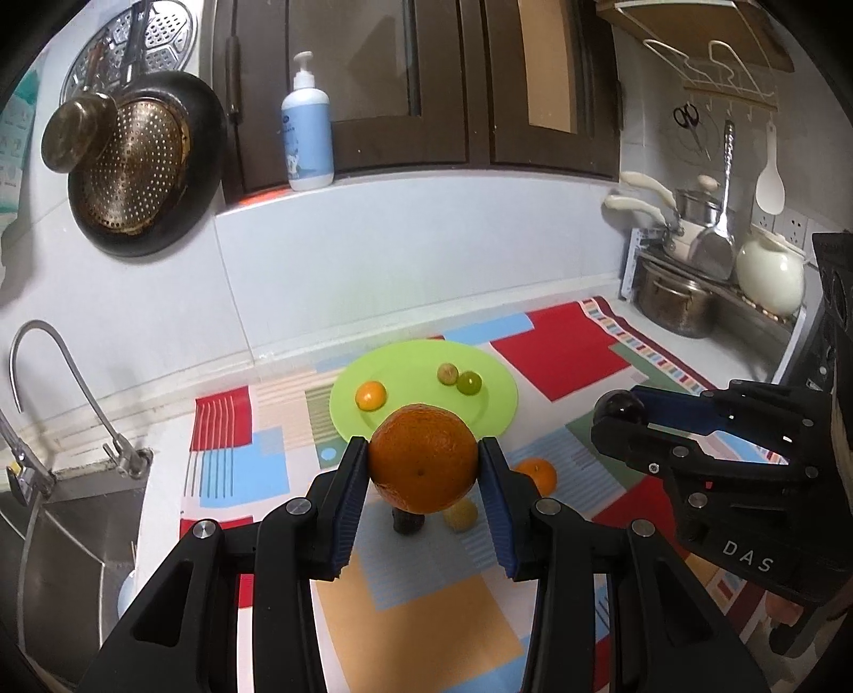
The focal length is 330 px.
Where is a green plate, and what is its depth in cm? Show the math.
Position in the image: (404, 367)
Endpoints: (331, 391), (516, 388)
Size in pixels = sqrt((516 - 331)**2 + (391 - 388)**2) = 185 px
Real size ~ 22.2 cm
Distance from the camera = focal length * real size / size in pixels = 330 * 22.2 / 185 = 39.6 cm
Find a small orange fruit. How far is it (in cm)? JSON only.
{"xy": [371, 395], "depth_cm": 36.6}
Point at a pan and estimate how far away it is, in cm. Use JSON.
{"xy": [182, 150], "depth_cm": 21.0}
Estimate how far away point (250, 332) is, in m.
0.393
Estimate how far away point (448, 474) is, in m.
0.107
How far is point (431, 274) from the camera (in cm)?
45.4
